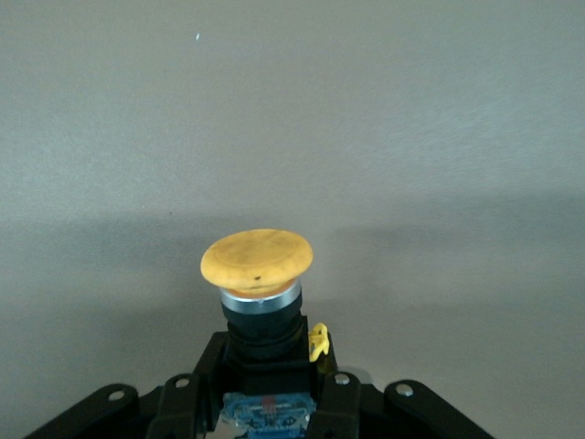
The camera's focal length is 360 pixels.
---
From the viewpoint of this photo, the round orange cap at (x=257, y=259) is 4.8 inches away.
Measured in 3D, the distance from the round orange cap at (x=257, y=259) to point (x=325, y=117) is 4.8 inches.
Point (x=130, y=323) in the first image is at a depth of 8.9 inches.
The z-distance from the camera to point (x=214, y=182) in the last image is 8.5 inches.
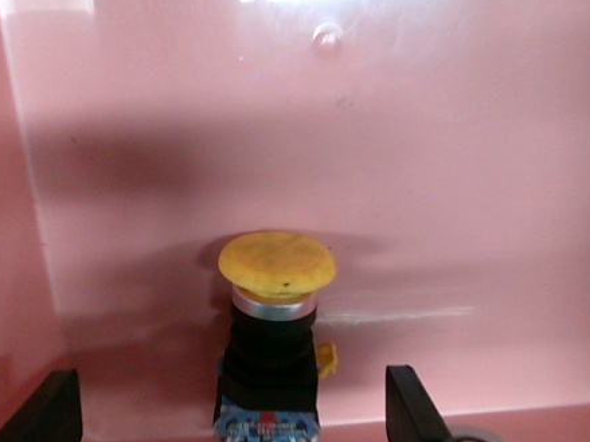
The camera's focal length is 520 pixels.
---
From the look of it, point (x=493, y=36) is 6.9 inches from the camera.
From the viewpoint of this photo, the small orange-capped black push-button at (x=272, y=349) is 6.8 inches away.
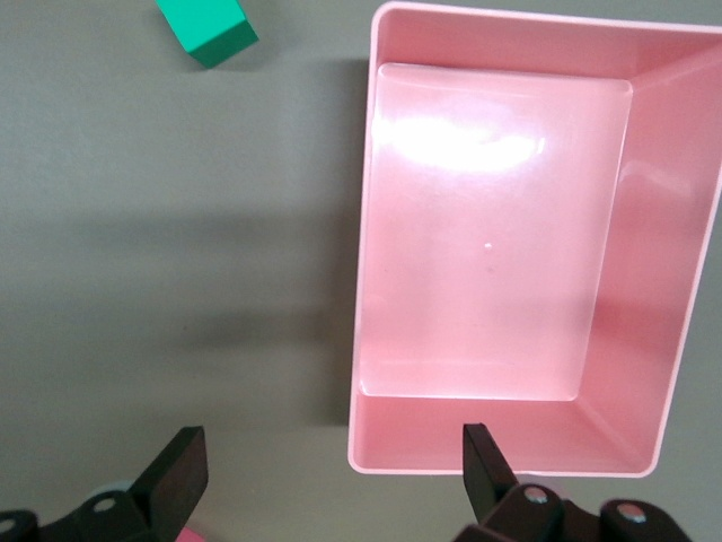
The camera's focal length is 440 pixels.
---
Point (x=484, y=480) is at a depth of 4.8 inches.
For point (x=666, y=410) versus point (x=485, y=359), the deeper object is point (x=485, y=359).
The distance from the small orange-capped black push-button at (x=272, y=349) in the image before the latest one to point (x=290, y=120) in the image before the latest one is 3.1 inches.
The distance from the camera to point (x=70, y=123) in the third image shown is 13.9 inches.
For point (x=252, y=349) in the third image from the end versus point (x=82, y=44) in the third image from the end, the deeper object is point (x=82, y=44) in the third image from the end.
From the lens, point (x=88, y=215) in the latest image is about 14.5 inches away.
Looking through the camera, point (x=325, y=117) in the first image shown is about 8.3 inches away.
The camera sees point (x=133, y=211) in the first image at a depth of 8.7 inches.
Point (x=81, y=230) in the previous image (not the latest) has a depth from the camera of 7.4 inches.
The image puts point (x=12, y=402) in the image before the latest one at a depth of 6.8 inches.
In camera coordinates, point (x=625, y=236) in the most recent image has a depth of 14.6 inches.
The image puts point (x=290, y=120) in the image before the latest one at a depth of 7.1 inches.
